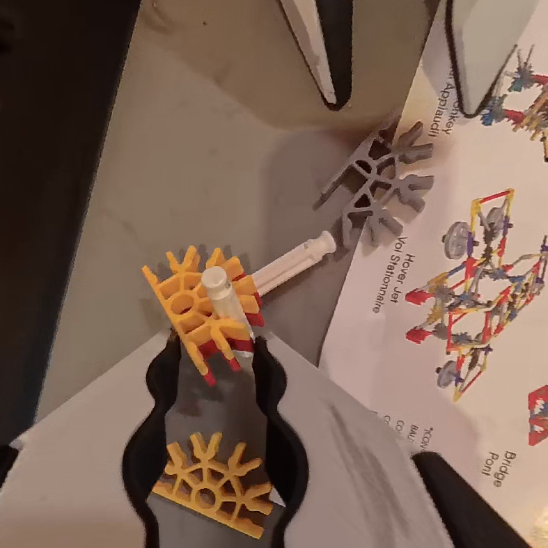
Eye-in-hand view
camera depth of the surface at [81, 52] = 6.7 inches.
the surface at [88, 293] depth value = 6.9 inches.
the surface at [424, 50] depth from viewpoint = 6.7 inches.
the surface at [489, 255] z distance from camera = 6.1 inches.
